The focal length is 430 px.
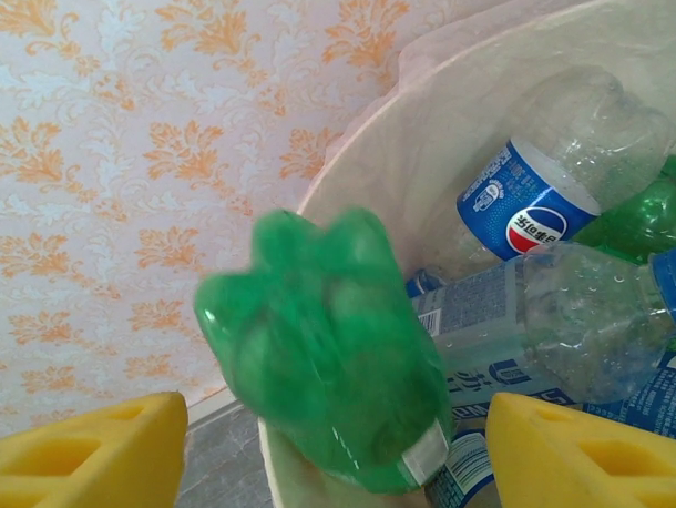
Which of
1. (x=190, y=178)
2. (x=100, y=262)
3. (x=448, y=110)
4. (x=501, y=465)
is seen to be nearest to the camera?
(x=501, y=465)

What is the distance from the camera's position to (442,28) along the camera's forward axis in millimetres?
280

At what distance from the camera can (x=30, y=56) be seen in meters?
0.223

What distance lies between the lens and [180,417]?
0.090 metres

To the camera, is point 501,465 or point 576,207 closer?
point 501,465

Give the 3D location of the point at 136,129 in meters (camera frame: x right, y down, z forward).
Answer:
(-0.127, -0.079, 0.270)

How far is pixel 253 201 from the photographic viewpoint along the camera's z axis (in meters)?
0.345

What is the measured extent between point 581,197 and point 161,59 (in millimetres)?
234

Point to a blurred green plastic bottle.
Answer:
(321, 354)

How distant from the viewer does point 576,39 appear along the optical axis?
169mm

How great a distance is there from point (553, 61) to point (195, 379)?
49.6cm

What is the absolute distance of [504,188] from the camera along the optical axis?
208 millimetres

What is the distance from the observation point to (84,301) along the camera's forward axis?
0.371m

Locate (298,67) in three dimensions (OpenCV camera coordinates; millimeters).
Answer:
(-25, -118, 271)

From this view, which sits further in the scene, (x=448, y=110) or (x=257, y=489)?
(x=257, y=489)

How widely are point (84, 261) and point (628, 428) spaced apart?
1.193ft

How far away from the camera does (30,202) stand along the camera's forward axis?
0.937ft

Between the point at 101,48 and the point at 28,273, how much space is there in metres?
0.195
